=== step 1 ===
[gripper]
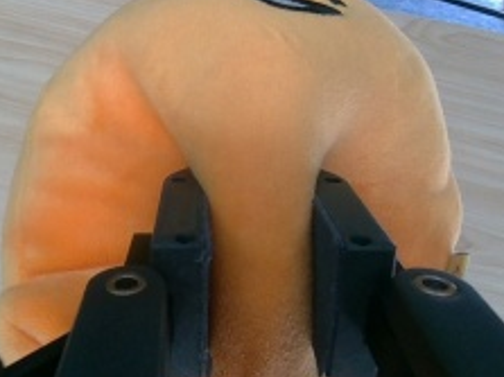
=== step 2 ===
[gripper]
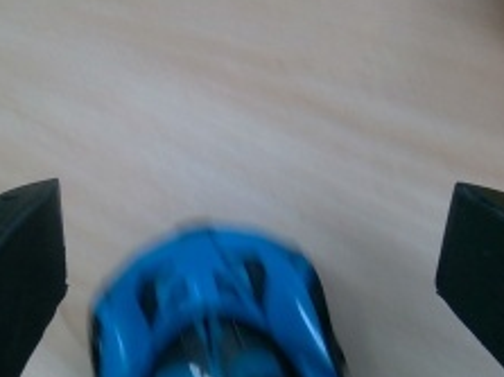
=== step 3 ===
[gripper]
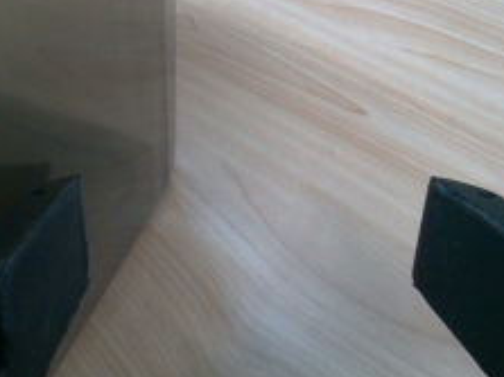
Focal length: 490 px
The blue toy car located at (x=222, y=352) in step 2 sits 124 mm from the camera.
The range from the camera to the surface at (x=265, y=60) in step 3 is 222 mm.
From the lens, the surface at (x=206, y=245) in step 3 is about 164 mm away.
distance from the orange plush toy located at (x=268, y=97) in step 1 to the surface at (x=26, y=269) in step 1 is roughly 68 mm
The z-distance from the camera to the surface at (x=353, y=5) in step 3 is 249 mm.
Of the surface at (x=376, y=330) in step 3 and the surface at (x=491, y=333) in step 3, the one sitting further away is the surface at (x=376, y=330) in step 3.
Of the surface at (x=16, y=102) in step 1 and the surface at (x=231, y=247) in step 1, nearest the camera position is the surface at (x=231, y=247) in step 1.
